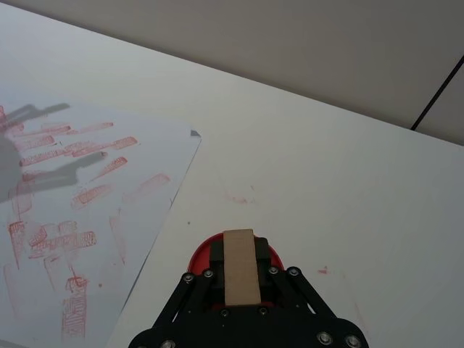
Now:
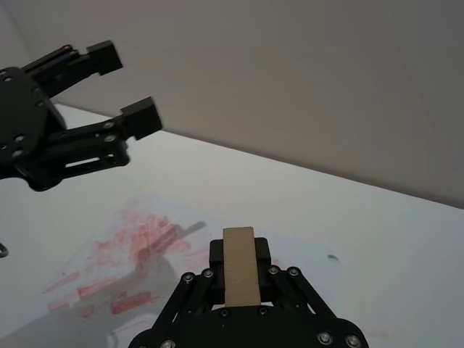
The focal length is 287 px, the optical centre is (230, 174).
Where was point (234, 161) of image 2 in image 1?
[107, 47]
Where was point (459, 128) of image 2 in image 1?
[330, 10]
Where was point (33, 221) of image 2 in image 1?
out of view
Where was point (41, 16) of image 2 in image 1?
out of view
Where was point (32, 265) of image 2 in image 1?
out of view
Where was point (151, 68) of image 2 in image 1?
out of view
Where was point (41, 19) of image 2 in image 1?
out of view
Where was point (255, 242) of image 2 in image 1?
on the gripper
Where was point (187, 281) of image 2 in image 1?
on the gripper
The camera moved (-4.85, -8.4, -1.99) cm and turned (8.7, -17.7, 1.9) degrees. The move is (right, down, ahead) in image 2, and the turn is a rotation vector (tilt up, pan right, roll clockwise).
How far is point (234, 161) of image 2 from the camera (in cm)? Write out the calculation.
Same point in image 1: (107, 47)
Lens distortion: small
Without the rotation = (107, 47) rotated by (-8.7, 17.7, -1.9) degrees = (203, 106)
Shift in y = 106 − 161 = -55 px
Pixels from centre = 106 − 174 = -68 px
Depth = (focal length × move down − pixels from centre × move ahead) / shift = (287 × (-8.4) − (-68) × (-1.99)) / (-55) = (-2410.8 − 135.32) / (-55) = -2546.12 / (-55) = 46.3 cm
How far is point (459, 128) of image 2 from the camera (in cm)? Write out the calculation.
Same point in image 1: (330, 10)
Lens distortion: small
Without the rotation = (330, 10) rotated by (-8.7, 17.7, -1.9) degrees = (426, 37)
Shift in y = 37 − 128 = -91 px
Pixels from centre = 37 − 174 = -137 px
Depth = (focal length × move down − pixels from centre × move ahead) / shift = (287 × (-8.4) − (-137) × (-1.99)) / (-91) = (-2410.8 − 272.63) / (-91) = -2683.43 / (-91) = 29.5 cm
